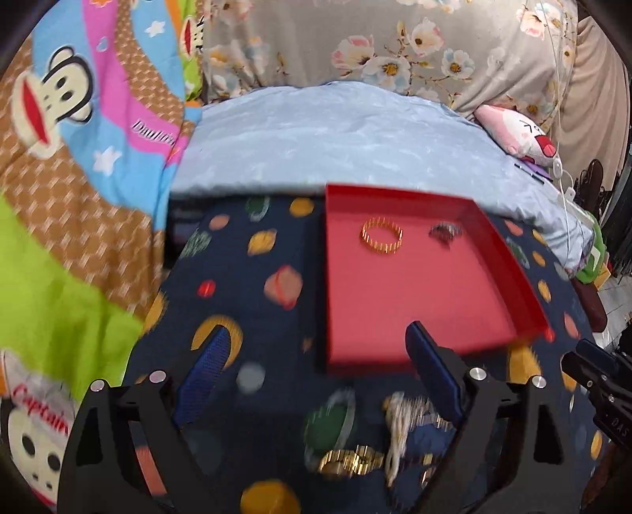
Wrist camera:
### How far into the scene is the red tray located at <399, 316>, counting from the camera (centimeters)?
Around 23.6 centimeters

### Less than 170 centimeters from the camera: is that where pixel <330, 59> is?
Yep

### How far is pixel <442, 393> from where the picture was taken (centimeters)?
Around 6.8 centimeters

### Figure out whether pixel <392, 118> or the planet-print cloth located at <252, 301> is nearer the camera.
The planet-print cloth located at <252, 301>

